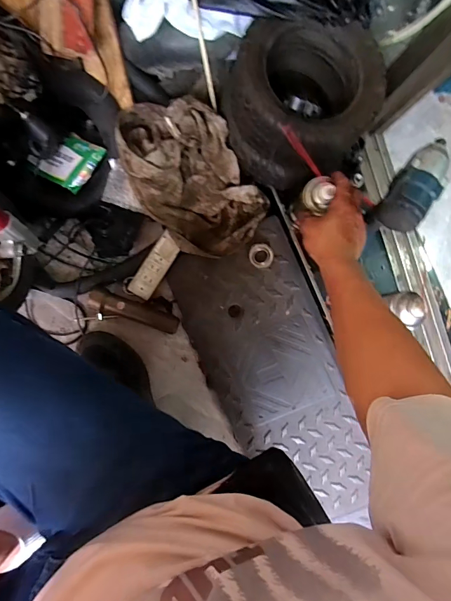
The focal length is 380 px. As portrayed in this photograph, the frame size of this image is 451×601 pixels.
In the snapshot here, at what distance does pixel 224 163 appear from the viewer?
715mm

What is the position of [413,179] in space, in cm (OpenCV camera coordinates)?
(25.3, -16.3, 50.7)

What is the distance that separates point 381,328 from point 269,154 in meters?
0.386

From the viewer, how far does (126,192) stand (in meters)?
0.693

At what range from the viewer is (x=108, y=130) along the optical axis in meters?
0.690

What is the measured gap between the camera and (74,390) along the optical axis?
36.1 cm

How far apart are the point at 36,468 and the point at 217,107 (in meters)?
0.646

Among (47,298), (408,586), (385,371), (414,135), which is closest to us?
(408,586)

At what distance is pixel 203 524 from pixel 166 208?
539 millimetres

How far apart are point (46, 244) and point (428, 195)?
66.5cm

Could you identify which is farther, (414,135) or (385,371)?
(414,135)

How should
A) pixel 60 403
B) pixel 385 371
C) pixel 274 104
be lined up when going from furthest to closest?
pixel 274 104, pixel 385 371, pixel 60 403

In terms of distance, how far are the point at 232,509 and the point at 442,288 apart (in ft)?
2.211

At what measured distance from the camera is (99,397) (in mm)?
372

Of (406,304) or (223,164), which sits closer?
(406,304)

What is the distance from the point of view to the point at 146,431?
1.265ft

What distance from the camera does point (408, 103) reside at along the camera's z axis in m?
0.713

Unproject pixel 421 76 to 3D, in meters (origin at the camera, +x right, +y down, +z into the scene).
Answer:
(0.326, -0.372, 0.626)

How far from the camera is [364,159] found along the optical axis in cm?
79.6

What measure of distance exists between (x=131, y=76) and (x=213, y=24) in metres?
0.174

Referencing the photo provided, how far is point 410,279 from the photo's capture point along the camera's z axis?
2.593 feet

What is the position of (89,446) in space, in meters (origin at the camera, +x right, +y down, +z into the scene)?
(-0.130, 0.140, 0.361)

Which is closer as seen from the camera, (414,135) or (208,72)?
(208,72)
